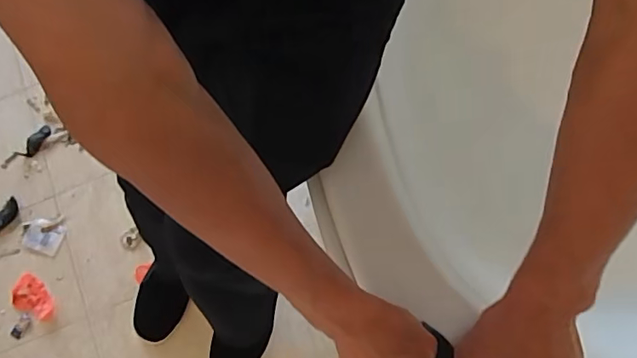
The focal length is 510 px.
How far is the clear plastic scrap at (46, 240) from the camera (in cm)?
111.9
